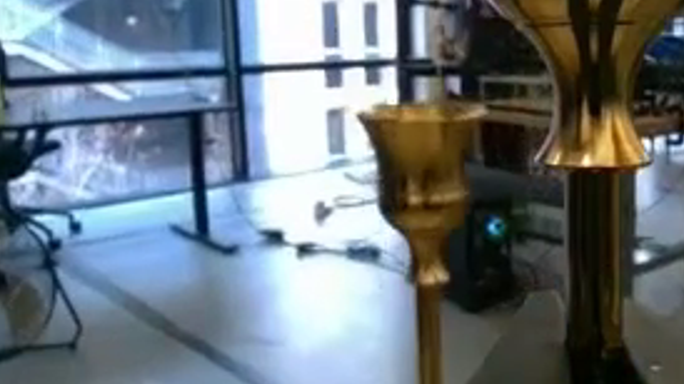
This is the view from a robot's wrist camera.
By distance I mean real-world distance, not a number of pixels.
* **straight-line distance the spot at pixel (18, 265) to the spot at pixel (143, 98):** 2.04 meters
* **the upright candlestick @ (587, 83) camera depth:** 0.07 meters
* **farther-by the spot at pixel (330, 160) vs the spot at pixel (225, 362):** 2.83 meters
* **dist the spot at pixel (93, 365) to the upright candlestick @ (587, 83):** 3.30 meters
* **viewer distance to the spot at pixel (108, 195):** 5.07 meters
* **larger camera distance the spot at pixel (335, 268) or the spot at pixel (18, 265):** the spot at pixel (335, 268)
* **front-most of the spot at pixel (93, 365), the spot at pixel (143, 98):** the spot at pixel (93, 365)
